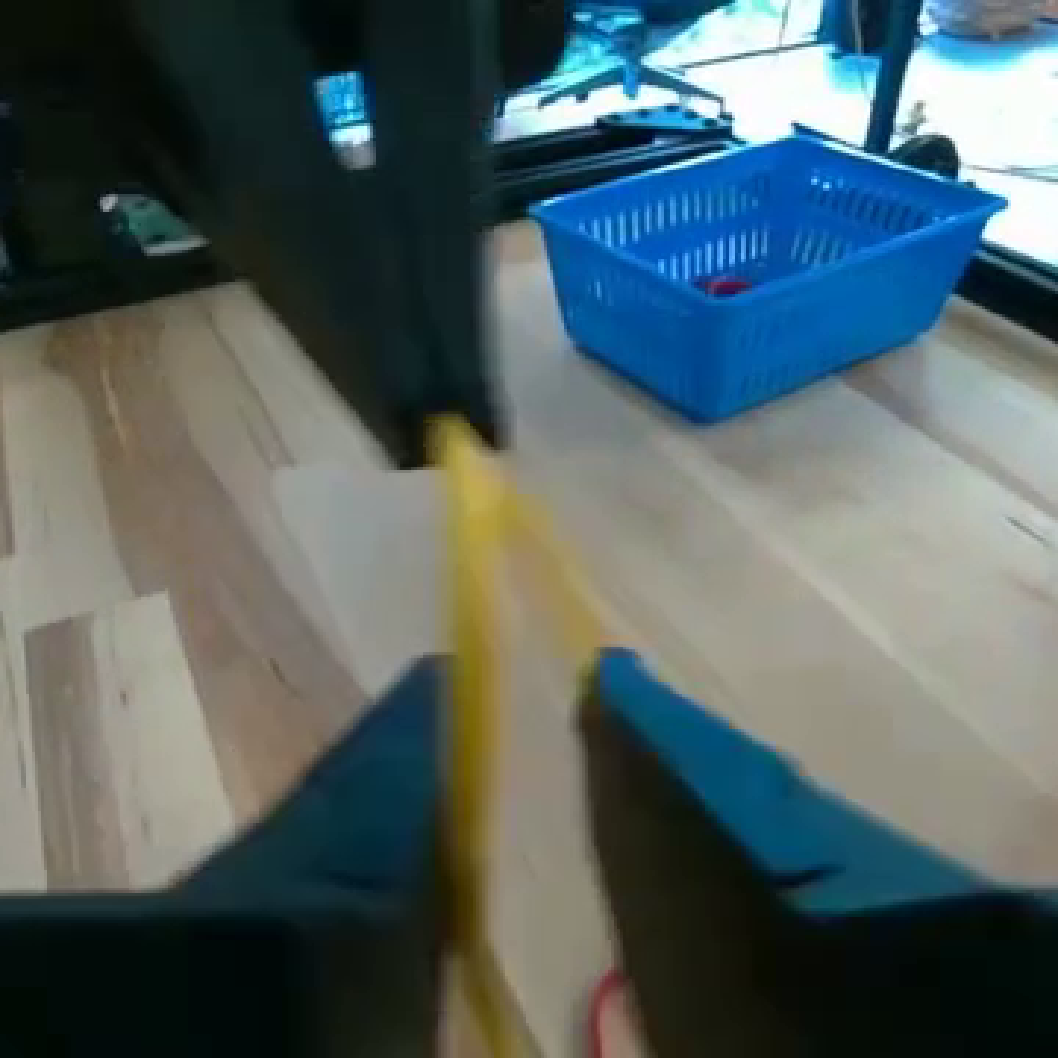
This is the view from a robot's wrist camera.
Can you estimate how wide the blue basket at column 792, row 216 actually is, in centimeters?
Approx. 16.6cm
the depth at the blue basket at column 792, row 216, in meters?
Approx. 0.442m
